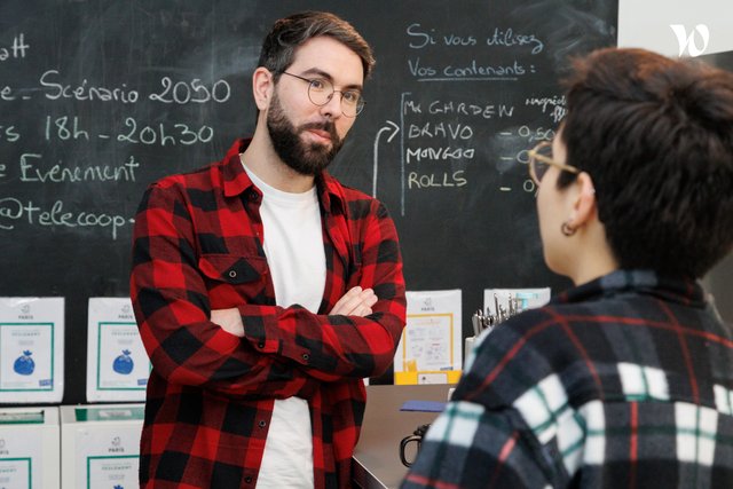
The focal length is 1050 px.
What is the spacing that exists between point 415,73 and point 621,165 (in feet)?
8.28

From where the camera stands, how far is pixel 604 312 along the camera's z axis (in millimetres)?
1058

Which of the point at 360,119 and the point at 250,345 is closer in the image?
the point at 250,345

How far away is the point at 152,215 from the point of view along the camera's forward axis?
7.21 ft

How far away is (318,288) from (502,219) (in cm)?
146

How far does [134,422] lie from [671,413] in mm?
2488

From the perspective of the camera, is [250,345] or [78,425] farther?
[78,425]

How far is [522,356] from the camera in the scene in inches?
40.5

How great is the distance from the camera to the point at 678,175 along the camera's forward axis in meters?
1.05

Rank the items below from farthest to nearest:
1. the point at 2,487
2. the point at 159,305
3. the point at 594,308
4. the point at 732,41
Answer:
the point at 732,41 → the point at 2,487 → the point at 159,305 → the point at 594,308

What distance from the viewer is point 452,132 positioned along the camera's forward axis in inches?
141

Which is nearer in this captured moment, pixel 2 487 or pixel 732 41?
pixel 2 487

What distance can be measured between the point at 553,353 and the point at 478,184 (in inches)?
103

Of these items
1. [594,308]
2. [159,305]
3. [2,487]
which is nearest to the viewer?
[594,308]

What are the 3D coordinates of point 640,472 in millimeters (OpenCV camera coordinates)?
(270, 224, 1032)

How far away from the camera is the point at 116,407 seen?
3346 mm

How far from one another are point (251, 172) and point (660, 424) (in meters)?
1.47

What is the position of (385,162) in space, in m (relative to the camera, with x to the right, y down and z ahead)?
(0.06, -0.28, 3.52)

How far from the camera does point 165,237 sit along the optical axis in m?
2.18

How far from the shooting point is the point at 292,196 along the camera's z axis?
235 centimetres

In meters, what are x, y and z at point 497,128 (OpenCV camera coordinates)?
(0.45, -0.40, 3.62)

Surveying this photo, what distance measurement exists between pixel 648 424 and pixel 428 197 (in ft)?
8.37

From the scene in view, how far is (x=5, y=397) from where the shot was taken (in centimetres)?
326
